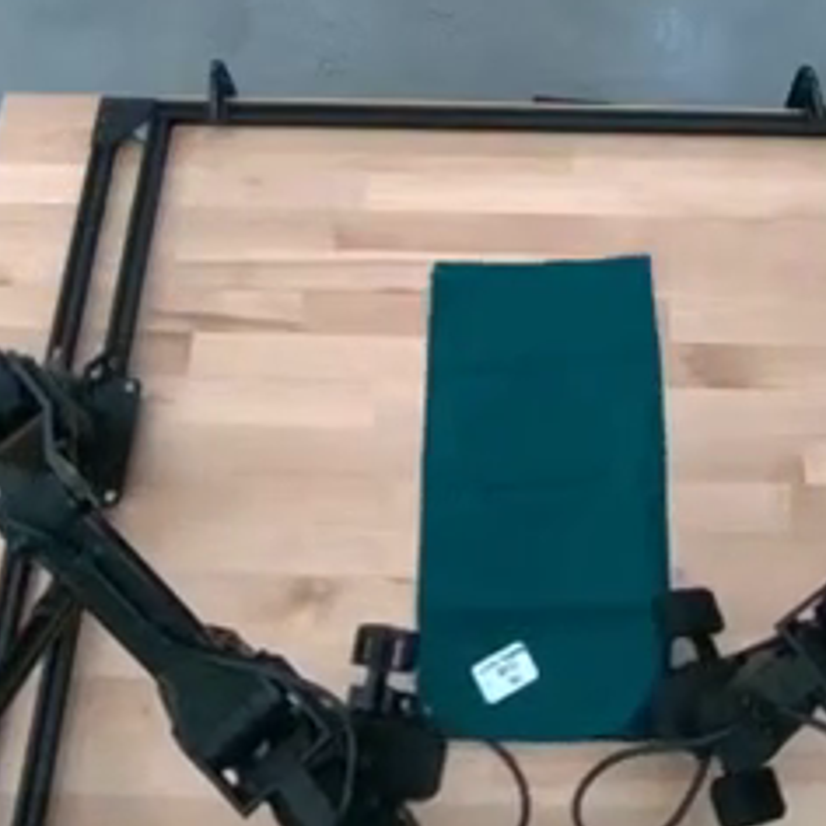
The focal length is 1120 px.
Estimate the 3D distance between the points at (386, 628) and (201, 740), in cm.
19.9
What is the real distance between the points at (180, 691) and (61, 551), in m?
0.12
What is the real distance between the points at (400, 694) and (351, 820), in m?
0.17
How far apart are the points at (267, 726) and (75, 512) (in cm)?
19.2
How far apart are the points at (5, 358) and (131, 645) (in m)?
0.19
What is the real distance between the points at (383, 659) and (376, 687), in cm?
2.3
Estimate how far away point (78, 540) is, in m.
0.65
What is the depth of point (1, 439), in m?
0.68
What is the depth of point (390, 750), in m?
0.81
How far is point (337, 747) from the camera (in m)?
0.80
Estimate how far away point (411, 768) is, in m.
0.80
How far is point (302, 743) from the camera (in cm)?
73.0
